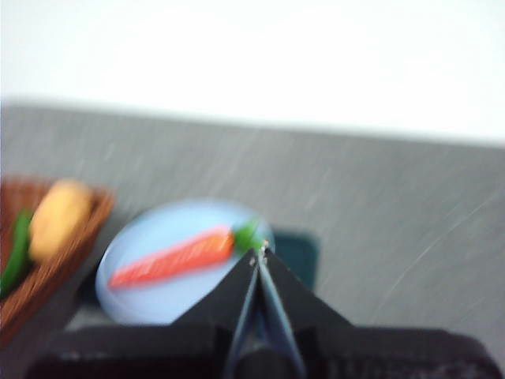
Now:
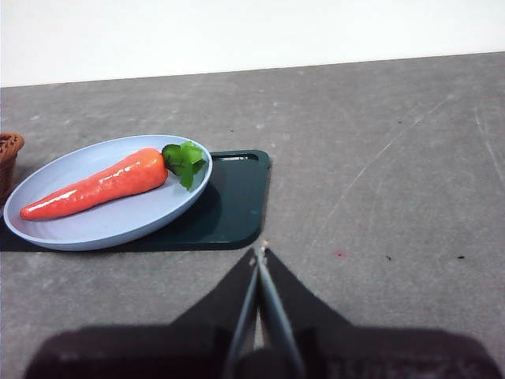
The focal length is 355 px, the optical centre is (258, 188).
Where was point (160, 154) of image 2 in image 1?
[228, 233]
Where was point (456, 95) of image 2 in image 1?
[499, 196]
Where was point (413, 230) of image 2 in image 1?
hidden
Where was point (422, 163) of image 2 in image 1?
[457, 277]
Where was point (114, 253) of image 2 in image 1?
hidden
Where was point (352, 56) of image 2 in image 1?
[403, 126]
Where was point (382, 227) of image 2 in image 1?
hidden
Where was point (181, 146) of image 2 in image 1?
[248, 233]
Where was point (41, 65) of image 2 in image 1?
[115, 92]
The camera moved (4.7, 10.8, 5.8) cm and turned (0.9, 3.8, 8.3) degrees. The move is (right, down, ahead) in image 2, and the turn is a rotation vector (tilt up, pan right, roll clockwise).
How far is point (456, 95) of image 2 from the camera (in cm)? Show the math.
In image 1: (499, 196)
Lens distortion: small
Corrected for the turn = (499, 196) rotated by (-0.9, -3.8, -8.3) degrees = (465, 169)
Parallax in y = 169 - 95 = 74 px
Pixels from centre = 169 - 188 = -19 px
Depth = (focal length × move down - pixels from centre × move ahead) / parallax = (355 × 10.8 - (-19) × 5.8) / 74 = (3834 - (-110.2)) / 74 = 3944.2 / 74 = 53.3 cm
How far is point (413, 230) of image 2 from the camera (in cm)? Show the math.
In image 1: hidden, so can't triangulate
Estimated depth ≈ 30.3 cm
